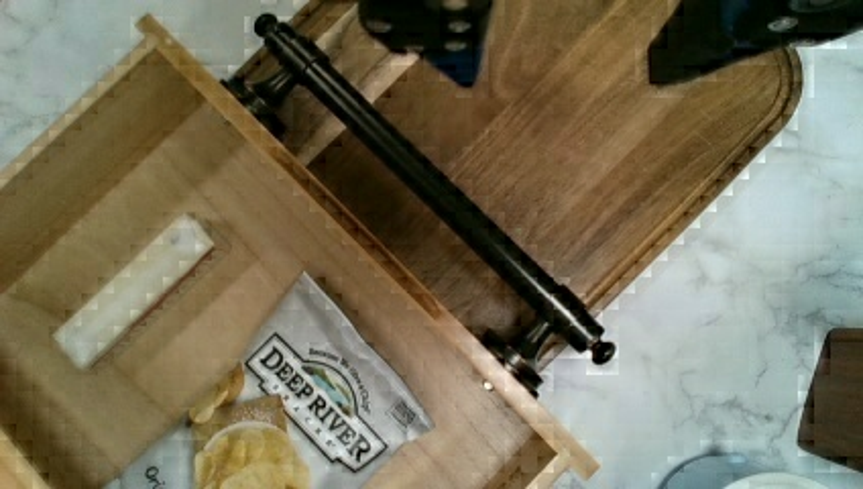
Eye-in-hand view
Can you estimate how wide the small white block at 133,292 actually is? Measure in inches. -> 1.2 inches
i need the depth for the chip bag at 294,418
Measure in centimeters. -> It's about 38.6 centimeters away.
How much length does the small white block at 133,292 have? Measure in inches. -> Approximately 4.5 inches.
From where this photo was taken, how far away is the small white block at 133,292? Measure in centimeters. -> Its depth is about 39.6 centimeters.
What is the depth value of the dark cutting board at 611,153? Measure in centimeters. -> Roughly 44.7 centimeters.
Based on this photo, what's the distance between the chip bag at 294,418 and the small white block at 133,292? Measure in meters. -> Around 0.129 meters, point to point.
